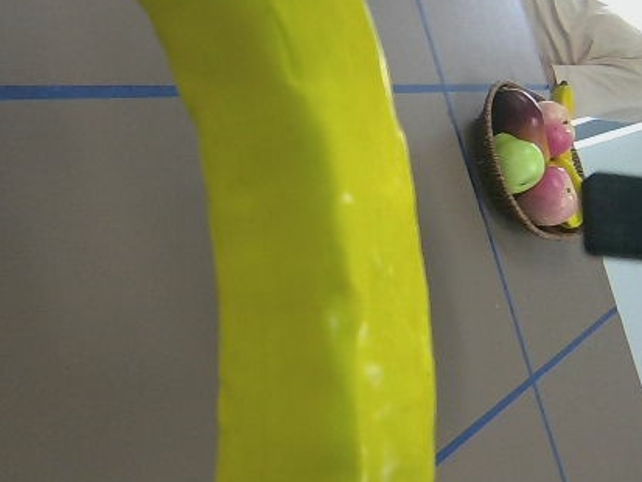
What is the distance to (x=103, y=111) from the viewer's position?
52.1 centimetres

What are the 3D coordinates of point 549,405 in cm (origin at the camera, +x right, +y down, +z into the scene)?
(30.1, 21.7, 99.9)

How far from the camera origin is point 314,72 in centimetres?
12.7

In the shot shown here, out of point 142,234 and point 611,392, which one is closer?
point 142,234

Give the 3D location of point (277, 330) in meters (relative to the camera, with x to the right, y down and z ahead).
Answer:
(-0.008, 0.017, 0.135)

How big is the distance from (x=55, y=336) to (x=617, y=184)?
344mm

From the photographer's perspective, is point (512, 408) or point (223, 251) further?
point (512, 408)

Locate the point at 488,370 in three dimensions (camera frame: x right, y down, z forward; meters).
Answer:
(0.199, 0.154, 0.891)

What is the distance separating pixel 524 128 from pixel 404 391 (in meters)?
0.923

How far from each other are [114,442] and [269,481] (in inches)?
14.72

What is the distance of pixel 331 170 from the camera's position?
0.131 metres

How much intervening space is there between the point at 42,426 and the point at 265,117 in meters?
0.374

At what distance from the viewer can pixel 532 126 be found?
1.008m

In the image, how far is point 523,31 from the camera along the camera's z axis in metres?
1.242

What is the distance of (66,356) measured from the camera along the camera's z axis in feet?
1.506

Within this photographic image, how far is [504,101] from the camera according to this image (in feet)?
3.339

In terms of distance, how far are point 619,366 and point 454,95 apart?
563 millimetres

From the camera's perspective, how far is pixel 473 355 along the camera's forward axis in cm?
86.9

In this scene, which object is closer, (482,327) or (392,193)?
(392,193)

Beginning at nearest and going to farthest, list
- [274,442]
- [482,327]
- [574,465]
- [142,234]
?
[274,442]
[142,234]
[482,327]
[574,465]

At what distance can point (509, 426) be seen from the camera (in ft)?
2.957

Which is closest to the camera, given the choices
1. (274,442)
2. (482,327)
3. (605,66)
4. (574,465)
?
(274,442)

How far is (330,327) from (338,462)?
2.5 cm
